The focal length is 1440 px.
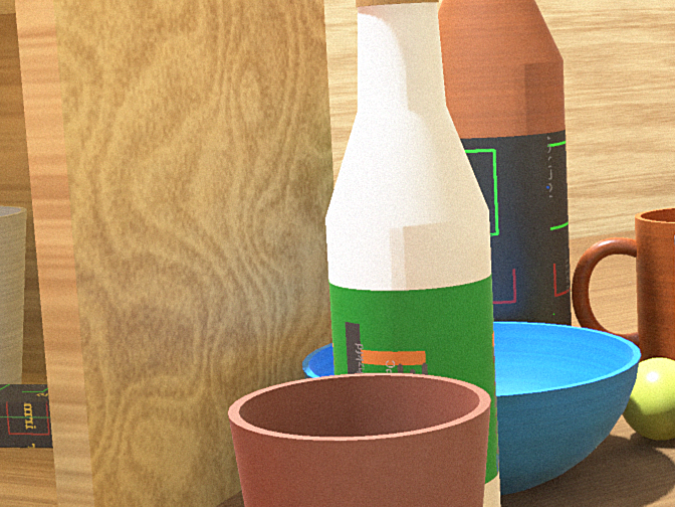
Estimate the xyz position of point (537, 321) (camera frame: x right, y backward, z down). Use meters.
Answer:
(0.103, -0.743, 0.035)

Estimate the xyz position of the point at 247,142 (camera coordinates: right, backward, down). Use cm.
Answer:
(-4.2, -66.7, -5.1)

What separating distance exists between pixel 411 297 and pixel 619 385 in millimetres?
152

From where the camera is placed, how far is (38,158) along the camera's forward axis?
54.6cm

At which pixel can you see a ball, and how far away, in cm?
(654, 400), 69.2 cm

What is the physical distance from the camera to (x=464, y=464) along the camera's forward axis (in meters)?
0.387

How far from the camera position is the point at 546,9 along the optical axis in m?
1.408

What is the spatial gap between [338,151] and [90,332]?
77.1cm

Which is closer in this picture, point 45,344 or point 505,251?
point 45,344

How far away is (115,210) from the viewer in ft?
1.871

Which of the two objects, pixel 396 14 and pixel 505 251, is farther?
pixel 505 251

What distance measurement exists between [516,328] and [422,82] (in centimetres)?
24.7

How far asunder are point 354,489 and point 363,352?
0.144m

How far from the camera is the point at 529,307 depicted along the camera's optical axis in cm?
74.1

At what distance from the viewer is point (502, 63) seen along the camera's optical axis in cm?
72.1

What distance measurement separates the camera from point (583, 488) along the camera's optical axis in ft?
2.111

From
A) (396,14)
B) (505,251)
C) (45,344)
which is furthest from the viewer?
(505,251)

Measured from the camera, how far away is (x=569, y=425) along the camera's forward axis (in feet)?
1.980
